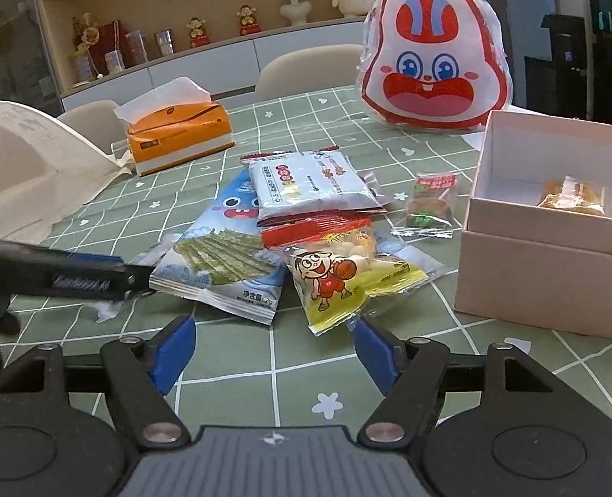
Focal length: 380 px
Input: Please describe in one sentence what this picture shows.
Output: The picture shows several packaged snacks piled on a table with a green patterned cloth, with a box to the right, a tissue pack and a cartoon-faced object behind them, and black robotic gripper parts in the foreground.
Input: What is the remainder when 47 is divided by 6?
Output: The remainder is 5
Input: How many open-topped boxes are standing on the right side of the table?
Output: One box
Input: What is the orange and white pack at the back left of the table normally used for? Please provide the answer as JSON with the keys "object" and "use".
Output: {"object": "pack of tissues", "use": "dispensing paper tissues for wiping and cleaning"}
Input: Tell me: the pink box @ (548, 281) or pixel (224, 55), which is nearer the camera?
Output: The pink box @ (548, 281)
